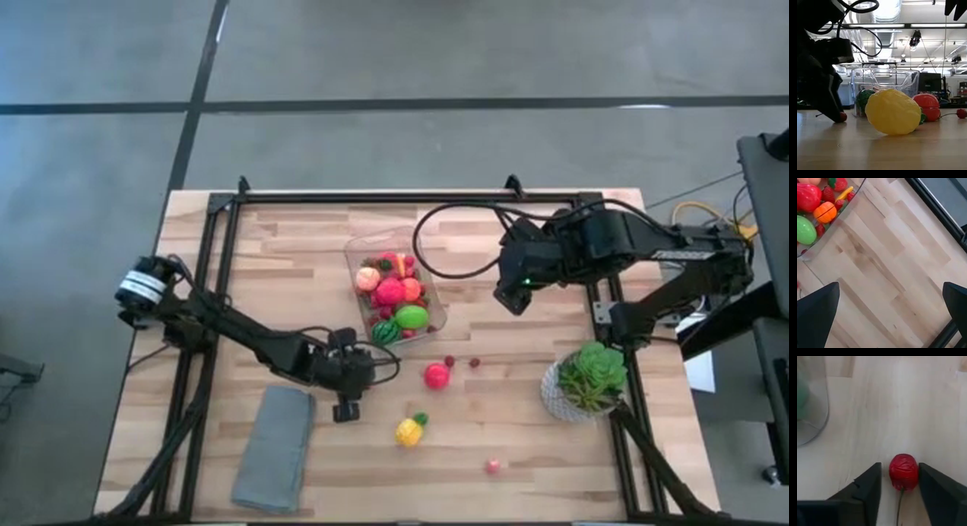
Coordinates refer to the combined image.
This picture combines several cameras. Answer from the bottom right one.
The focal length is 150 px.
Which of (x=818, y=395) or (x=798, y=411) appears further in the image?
(x=818, y=395)

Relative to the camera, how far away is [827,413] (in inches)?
4.84

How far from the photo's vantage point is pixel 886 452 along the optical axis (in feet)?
0.376

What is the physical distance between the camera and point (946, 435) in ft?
0.376

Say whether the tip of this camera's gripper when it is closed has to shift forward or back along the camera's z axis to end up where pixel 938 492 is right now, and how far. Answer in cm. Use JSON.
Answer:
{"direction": "back", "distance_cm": 3.7}

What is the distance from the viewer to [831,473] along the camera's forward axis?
4.47 inches

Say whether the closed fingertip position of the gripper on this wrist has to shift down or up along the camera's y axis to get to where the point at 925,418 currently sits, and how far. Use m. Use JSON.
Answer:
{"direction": "up", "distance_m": 0.037}

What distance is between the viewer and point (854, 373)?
0.426ft

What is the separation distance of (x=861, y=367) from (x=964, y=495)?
0.121 metres

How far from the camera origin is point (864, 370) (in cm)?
13.0

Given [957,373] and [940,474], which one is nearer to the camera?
[940,474]

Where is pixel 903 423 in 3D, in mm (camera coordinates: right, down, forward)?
(17, -13, 118)

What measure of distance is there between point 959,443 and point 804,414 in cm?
11.1

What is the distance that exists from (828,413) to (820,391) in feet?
0.070

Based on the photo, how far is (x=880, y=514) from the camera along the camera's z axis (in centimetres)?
10.6

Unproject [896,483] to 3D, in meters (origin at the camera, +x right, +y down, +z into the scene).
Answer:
(0.009, 0.027, 0.099)

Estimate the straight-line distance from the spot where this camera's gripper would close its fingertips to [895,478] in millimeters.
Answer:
13

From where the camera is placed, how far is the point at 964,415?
11.7cm

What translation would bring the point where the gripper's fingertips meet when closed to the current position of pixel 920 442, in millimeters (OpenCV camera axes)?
(16, -19, 6)

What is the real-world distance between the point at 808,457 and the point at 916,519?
0.090m

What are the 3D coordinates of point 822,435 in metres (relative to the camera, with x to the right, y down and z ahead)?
(-0.046, -0.004, 0.120)

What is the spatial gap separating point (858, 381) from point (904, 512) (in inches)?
4.23

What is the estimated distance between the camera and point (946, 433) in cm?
11.5

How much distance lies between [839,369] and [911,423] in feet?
0.252

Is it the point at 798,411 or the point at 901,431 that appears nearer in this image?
the point at 798,411
